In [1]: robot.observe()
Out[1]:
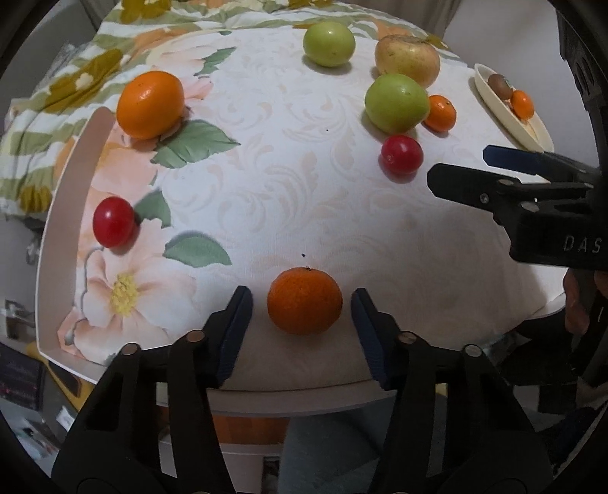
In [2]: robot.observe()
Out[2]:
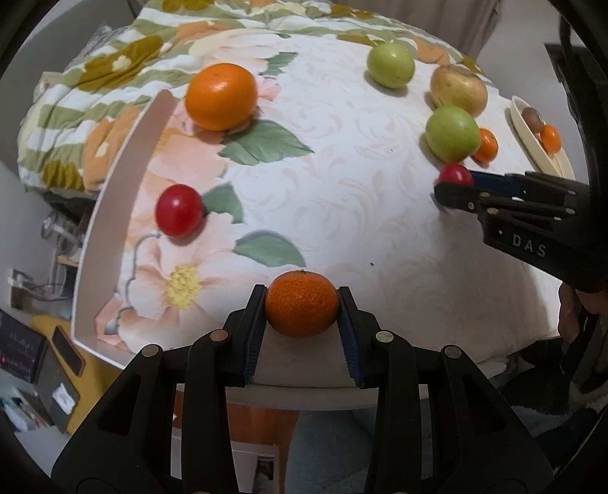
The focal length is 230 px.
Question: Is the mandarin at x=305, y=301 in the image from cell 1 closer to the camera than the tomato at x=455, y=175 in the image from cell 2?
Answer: Yes

